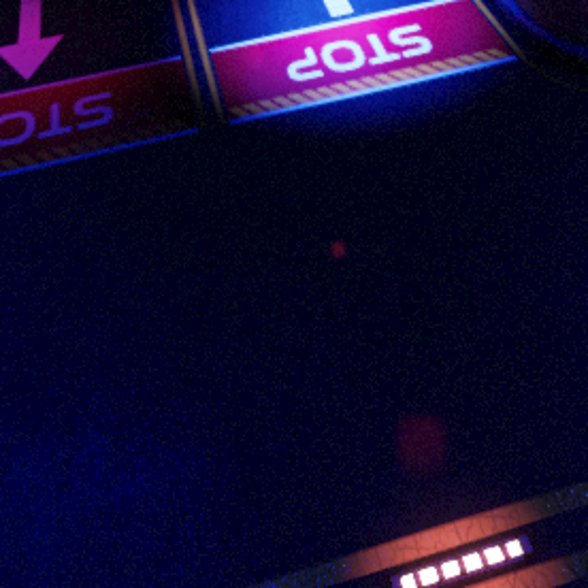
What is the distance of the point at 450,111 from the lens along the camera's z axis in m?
9.04

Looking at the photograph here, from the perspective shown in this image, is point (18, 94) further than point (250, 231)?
Yes

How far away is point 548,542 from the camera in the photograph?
20.2ft

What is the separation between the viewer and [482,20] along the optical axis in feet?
33.2

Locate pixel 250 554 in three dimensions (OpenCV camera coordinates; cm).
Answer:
(-37, 212, 630)

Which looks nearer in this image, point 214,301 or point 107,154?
point 214,301

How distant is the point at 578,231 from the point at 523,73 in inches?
114

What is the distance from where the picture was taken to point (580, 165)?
8.33 metres

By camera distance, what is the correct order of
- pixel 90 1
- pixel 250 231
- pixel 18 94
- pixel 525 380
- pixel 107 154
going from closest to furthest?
pixel 525 380 < pixel 250 231 < pixel 107 154 < pixel 18 94 < pixel 90 1

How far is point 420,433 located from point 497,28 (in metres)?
6.58

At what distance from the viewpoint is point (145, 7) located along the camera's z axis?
11094 mm

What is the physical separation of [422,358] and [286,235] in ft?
7.15

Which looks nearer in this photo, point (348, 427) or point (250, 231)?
point (348, 427)

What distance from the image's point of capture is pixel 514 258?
767 centimetres

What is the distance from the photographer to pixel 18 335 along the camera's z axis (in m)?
7.70

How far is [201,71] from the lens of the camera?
9988mm

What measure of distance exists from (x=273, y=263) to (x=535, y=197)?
3.26m

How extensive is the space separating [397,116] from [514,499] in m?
5.04

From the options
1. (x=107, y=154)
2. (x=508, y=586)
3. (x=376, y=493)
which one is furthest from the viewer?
(x=107, y=154)

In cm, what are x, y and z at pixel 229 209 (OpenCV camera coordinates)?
(-81, -110, 842)

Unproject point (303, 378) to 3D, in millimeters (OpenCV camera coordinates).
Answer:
(97, 770, 7129)

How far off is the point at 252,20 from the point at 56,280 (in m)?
5.43

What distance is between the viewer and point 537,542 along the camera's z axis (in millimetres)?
6152
